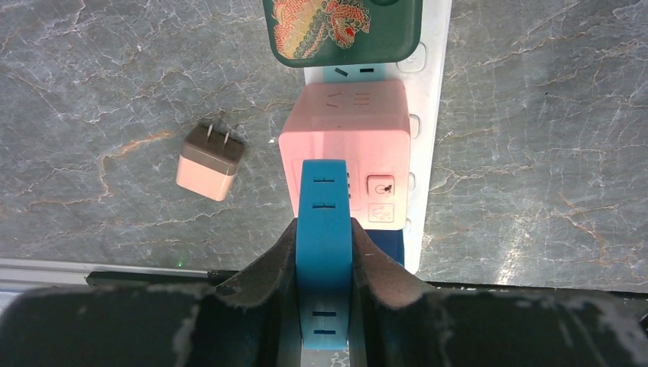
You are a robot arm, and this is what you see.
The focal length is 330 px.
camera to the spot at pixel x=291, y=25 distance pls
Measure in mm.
118 millimeters
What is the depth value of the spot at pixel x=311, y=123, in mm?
151 millimeters
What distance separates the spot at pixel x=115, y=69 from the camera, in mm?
229 millimeters
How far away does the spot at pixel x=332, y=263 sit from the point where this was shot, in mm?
99 millimeters
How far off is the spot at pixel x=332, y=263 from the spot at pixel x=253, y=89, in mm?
167 millimeters
